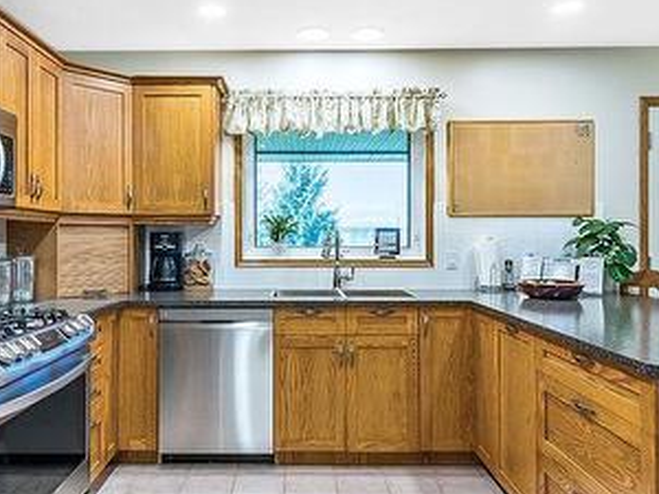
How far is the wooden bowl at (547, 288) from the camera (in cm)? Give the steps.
Endpoints: (520, 290), (582, 290)
Actual span ≈ 32.8 cm
Span in pixels = 582 − 520 = 62 px
Focal length ≈ 650 px
Distance from the camera = focal length × actual span / span in pixels = 650 × 32.8 / 62 = 343.9 cm
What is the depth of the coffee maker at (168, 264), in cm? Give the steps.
Endpoints: (166, 230), (165, 291)
Actual span ≈ 38.2 cm
Span in pixels = √((166 − 165)² + (291 − 230)²) = 61 px
Distance from the camera = focal length × actual span / span in pixels = 650 × 38.2 / 61 = 407.0 cm
